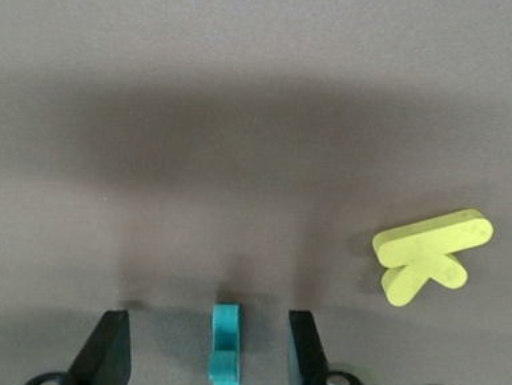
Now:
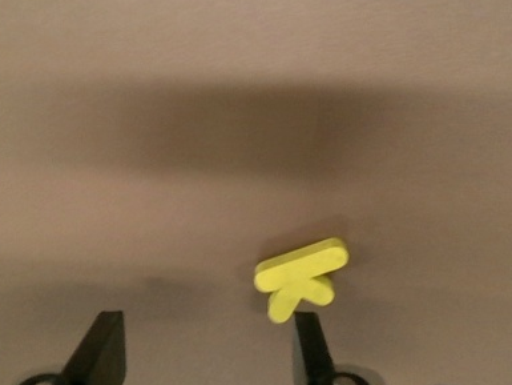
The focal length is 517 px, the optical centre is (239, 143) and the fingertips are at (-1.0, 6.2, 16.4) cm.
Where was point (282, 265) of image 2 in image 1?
[412, 236]
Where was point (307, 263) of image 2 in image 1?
[444, 235]
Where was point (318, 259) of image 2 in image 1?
[457, 232]
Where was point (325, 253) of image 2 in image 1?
[466, 226]
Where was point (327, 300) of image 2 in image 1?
[459, 283]
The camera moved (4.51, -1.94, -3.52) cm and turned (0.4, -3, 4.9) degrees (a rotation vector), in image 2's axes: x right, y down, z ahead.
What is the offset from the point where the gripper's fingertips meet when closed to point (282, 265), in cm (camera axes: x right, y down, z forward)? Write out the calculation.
Match in image 1: (412, 236)
Lens distortion: small
Without the rotation = (412, 236) rotated by (-0.4, 3, -4.9) degrees = (451, 225)
Disparity in x = 451 - 282 = 169 px
Pixels from centre = 451 - 239 = 212 px
Depth = (focal length * move right - pixels from centre * move ahead) / disparity = (517 * 4.51 - 212 * (-3.52)) / 169 = (2331.67 - (-746.24)) / 169 = 3077.91 / 169 = 18.2 cm
Right of the camera = (x - centre x) * depth / focal length = (282 - 239) * 18.2 / 517 = 1.5 cm
Down from the camera = (y - centre y) * depth / focal length = (265 - 143) * 18.2 / 517 = 4.3 cm
Offset = (right, down, depth) - fingertips = (1.5, 4.3, 18.2) - (-1.0, 6.2, 16.4) = (2.5, -1.9, 1.8) cm
If I closed now, would that point be between the fingertips? no
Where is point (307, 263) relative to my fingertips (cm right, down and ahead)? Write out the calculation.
Match in image 1: (444, 235)
Lens distortion: small
Without the rotation = (444, 235) rotated by (-0.4, 3, -4.9) degrees = (484, 221)
Disparity in x = 484 - 307 = 177 px
Pixels from centre = 484 - 239 = 245 px
Depth = (focal length * move right - pixels from centre * move ahead) / disparity = (517 * 4.51 - 245 * (-3.52)) / 177 = (2331.67 - (-862.4)) / 177 = 3194.07 / 177 = 18.0 cm
Right of the camera = (x - centre x) * depth / focal length = (307 - 239) * 18.0 / 517 = 2.4 cm
Down from the camera = (y - centre y) * depth / focal length = (263 - 143) * 18.0 / 517 = 4.2 cm
Offset = (right, down, depth) - fingertips = (2.4, 4.2, 18.0) - (-1.0, 6.2, 16.4) = (3.4, -2.0, 1.6) cm
If I closed now, would that point be between the fingertips? no
